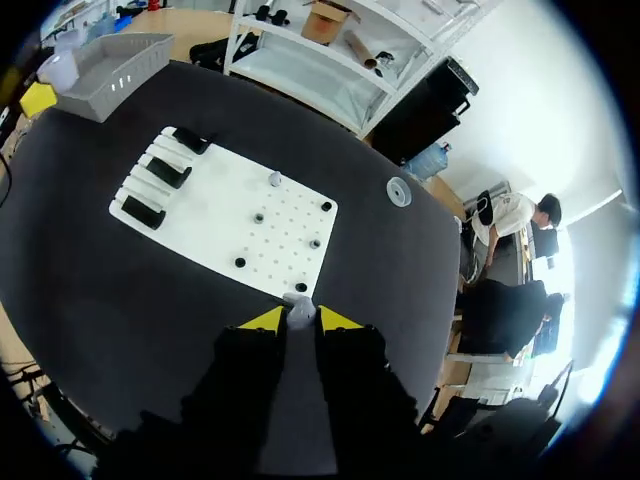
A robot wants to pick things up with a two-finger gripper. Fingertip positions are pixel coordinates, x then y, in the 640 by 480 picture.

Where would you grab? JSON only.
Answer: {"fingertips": [[161, 190], [179, 164]]}

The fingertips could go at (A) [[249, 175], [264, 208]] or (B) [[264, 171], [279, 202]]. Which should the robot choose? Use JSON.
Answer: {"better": "B", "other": "misses"}

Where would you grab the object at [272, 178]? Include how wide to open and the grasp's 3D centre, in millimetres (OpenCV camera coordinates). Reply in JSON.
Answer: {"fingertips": [[259, 180], [283, 192]], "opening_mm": 37, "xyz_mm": [-48, -62, 275]}

